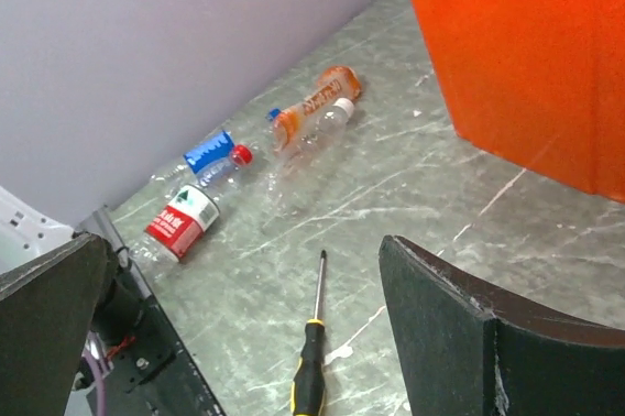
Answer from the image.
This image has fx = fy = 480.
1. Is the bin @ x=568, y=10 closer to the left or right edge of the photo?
right
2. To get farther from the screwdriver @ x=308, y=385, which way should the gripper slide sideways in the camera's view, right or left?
left
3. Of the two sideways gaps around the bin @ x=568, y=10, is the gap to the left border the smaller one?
no
